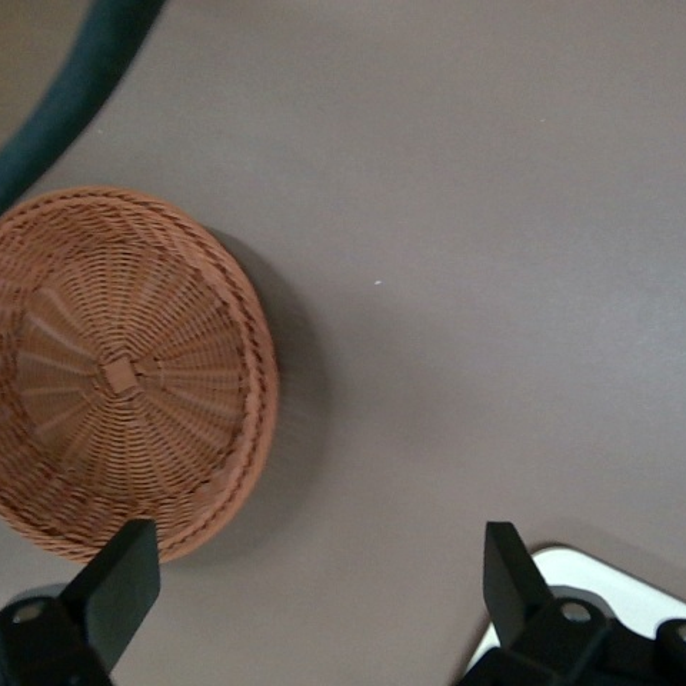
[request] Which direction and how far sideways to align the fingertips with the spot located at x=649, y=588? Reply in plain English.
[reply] Measured sideways from the fingers, the position of the spot located at x=649, y=588 is 0.222 meters right.
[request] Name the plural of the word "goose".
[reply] Geese
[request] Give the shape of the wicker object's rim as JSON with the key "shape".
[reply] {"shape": "round"}
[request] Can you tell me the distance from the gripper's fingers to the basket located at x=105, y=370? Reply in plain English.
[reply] The basket located at x=105, y=370 lies roughly 0.362 meters from the fingertips.
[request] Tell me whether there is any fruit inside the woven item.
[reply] No, there is no fruit inside it.
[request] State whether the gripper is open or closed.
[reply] It is open.
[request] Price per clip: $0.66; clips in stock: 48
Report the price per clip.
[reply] The price per clip is $0.66.
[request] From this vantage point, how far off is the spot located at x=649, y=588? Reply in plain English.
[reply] The spot located at x=649, y=588 appears at a camera distance of 0.407 meters.
